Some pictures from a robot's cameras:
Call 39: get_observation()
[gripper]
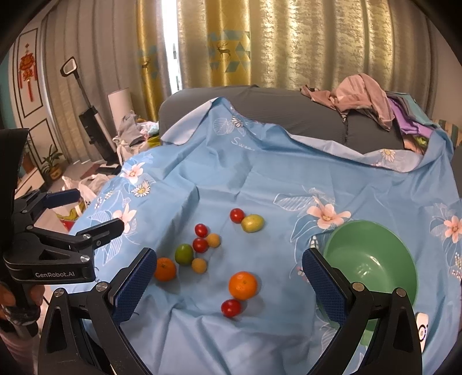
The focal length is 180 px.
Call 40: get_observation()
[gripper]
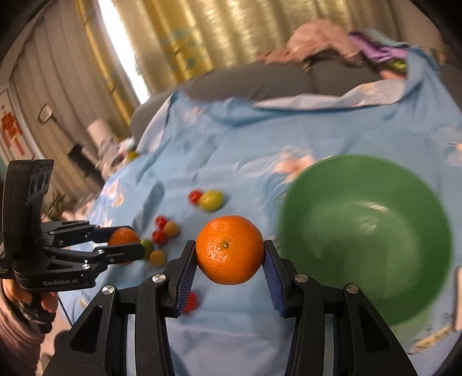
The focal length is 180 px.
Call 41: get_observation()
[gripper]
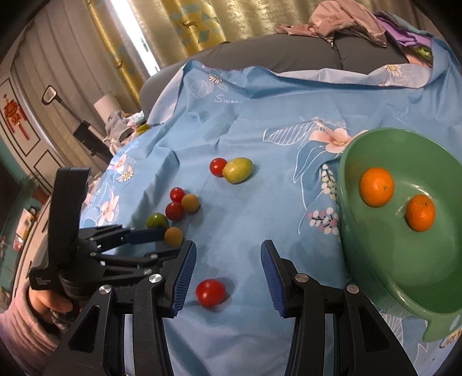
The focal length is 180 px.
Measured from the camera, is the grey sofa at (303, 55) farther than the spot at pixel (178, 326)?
yep
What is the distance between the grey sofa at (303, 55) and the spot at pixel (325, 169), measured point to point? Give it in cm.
44.3 cm
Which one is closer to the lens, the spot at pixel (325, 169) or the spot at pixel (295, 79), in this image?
the spot at pixel (325, 169)
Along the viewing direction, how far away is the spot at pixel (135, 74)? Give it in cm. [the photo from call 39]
90.5 cm
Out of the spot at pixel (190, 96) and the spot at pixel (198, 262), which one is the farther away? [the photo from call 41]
the spot at pixel (190, 96)
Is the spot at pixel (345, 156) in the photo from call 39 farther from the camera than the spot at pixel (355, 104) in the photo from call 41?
yep
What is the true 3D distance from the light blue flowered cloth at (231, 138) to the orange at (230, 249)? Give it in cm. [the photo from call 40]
44.3 cm
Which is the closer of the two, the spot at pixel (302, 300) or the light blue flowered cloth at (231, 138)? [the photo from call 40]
the spot at pixel (302, 300)
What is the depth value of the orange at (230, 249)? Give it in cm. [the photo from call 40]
10.3 cm
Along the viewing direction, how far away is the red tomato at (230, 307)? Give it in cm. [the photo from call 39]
22.2 cm
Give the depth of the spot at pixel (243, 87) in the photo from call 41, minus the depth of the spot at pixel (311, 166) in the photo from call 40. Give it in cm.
24.8 cm
